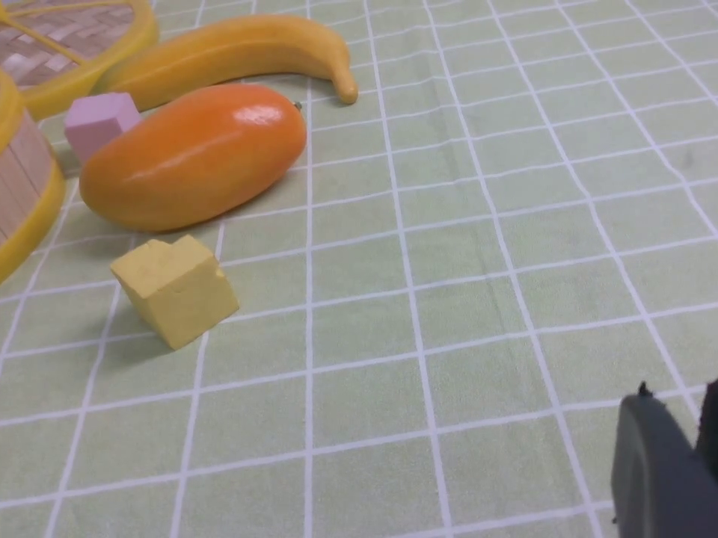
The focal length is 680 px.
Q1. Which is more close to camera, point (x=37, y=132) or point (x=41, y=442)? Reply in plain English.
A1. Between point (x=37, y=132) and point (x=41, y=442), the lens is nearest to point (x=41, y=442).

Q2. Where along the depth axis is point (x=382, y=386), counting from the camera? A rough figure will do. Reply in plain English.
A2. Along the camera's viewing axis, point (x=382, y=386) is 11 inches out.

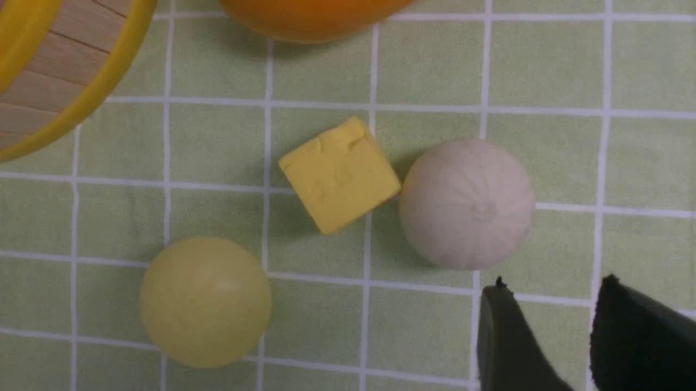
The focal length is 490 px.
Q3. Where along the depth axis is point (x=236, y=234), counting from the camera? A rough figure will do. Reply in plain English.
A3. Along the camera's viewing axis, point (x=236, y=234) is 9 inches out.

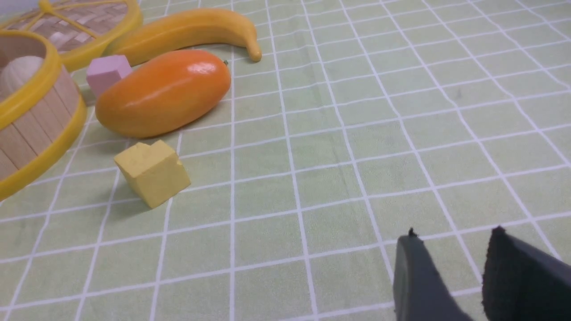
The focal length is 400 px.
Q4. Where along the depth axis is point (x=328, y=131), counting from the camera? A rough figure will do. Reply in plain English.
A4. Along the camera's viewing axis, point (x=328, y=131) is 14 inches out.

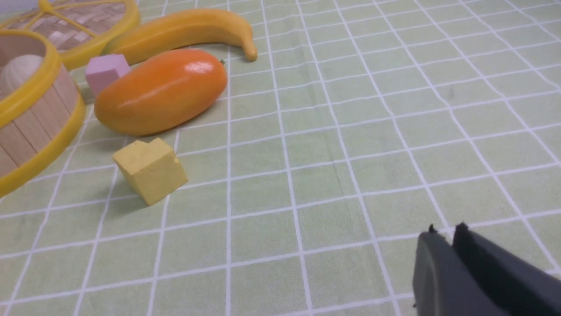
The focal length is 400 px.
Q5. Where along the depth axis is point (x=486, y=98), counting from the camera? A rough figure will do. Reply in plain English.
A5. Along the camera's viewing axis, point (x=486, y=98) is 14 inches out.

